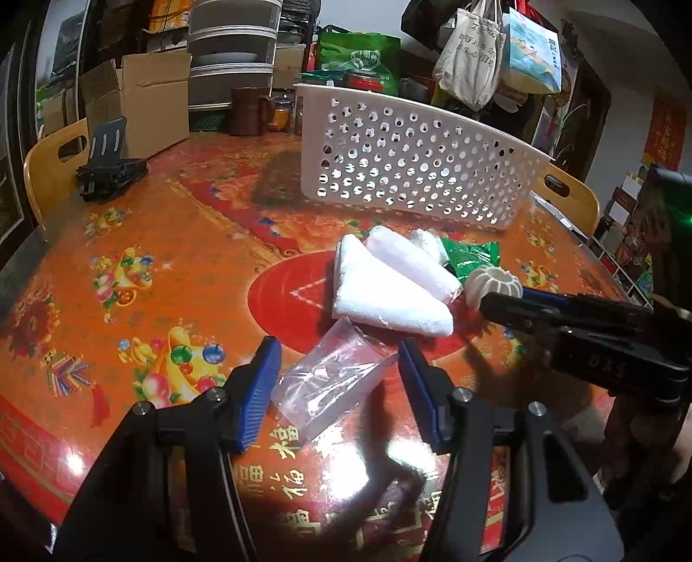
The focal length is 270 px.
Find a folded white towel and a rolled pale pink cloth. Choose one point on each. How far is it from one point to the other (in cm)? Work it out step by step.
Folded white towel: pixel (381, 294), depth ~ 15.0 cm
Rolled pale pink cloth: pixel (415, 264), depth ~ 17.9 cm
Difference across the image ~ 3.5 cm
Depth difference = 17.9 - 15.0 = 2.9 cm
Total distance = sqrt(difference across the image**2 + depth difference**2) = sqrt(3.5**2 + 2.9**2) = 4.5 cm
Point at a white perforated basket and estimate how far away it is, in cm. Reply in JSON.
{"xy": [415, 160], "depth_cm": 22.8}
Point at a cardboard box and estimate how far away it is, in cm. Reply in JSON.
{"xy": [139, 104], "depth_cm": 27.5}
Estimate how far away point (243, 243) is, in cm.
21.3
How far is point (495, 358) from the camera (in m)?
0.16
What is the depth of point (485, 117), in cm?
84.0
